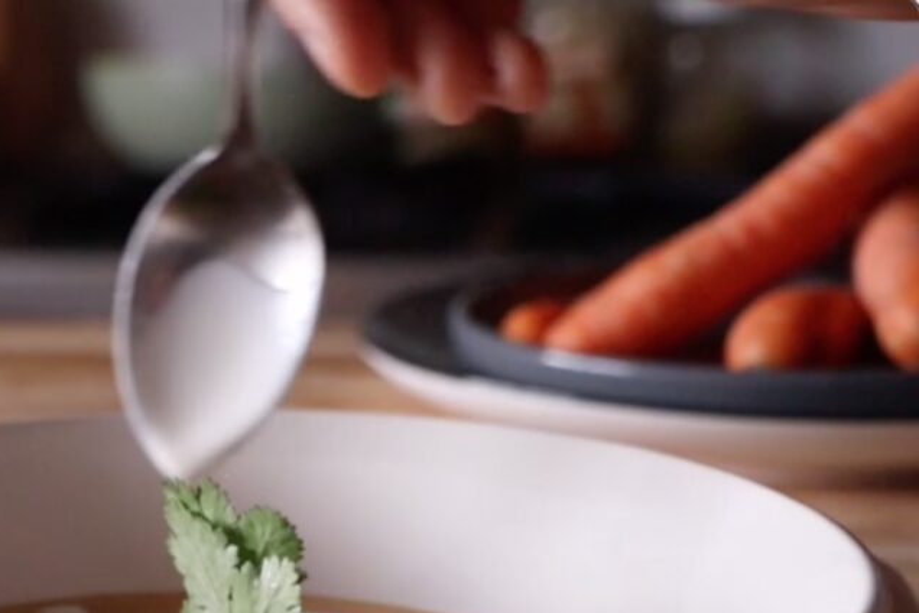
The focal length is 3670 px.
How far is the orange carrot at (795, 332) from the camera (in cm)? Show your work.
Edges: (725, 335), (869, 327)
Physical size ≈ 2.7 cm
Size in pixels = √((869 - 725)² + (335 - 327)²) = 144 px
Depth = focal length × physical size / size in pixels = 3670 × 2.7 / 144 = 68.8 cm
